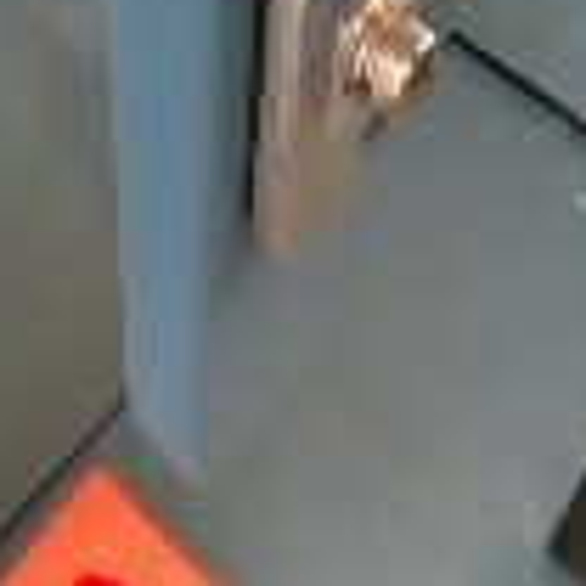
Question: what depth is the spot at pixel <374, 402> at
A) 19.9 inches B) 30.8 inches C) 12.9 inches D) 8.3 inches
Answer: A

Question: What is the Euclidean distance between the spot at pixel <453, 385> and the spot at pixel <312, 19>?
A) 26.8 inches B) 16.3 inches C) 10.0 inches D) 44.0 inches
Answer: B

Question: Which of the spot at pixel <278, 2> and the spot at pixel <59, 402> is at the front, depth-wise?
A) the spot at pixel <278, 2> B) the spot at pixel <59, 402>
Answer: A

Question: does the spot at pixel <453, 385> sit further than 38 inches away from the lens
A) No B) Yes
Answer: A

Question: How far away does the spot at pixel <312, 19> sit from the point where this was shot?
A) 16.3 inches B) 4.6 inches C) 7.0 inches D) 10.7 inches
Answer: B

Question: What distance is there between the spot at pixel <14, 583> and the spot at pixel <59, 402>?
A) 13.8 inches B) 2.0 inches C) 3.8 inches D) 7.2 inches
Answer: C

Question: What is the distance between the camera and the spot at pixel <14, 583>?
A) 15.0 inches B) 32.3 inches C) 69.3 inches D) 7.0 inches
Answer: A

